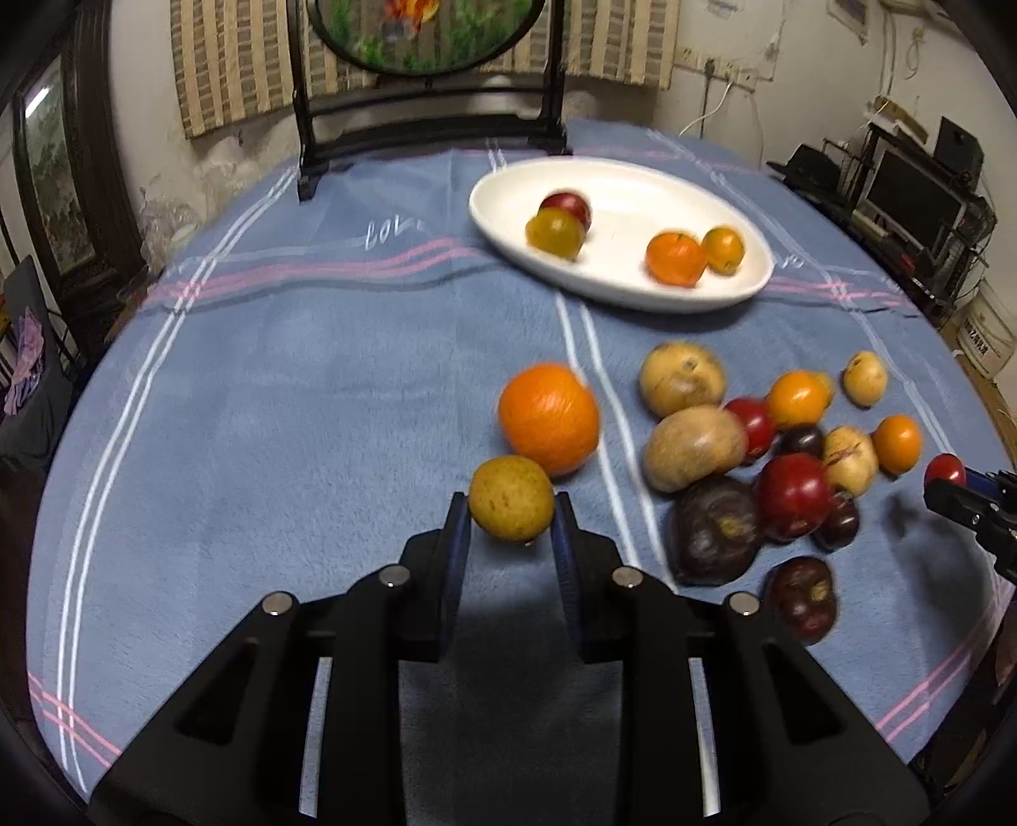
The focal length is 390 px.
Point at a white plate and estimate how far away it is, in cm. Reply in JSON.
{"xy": [634, 202], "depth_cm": 34.6}
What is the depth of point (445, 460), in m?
0.171
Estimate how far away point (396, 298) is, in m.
0.242
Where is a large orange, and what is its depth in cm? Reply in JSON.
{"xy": [548, 414], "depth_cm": 14.2}
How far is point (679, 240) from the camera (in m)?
0.235
